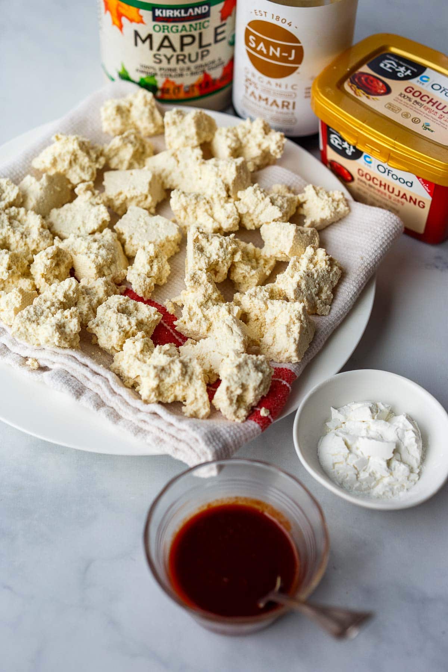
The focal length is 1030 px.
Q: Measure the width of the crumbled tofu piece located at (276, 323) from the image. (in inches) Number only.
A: 1.6
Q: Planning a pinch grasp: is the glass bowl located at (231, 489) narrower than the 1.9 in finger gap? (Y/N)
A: N
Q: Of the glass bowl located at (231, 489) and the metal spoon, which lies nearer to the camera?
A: metal spoon
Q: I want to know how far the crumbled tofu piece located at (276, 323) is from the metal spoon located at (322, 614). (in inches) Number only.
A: 8.4
